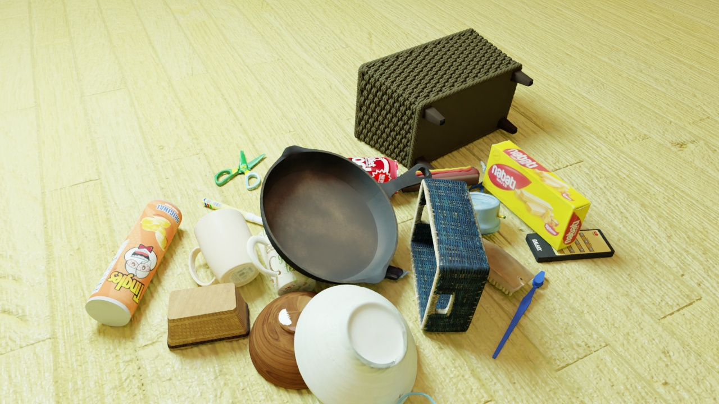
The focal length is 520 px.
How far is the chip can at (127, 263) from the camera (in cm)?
79.6
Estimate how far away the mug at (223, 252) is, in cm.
79.9
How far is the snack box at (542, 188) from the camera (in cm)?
88.7
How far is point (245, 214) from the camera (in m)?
0.91
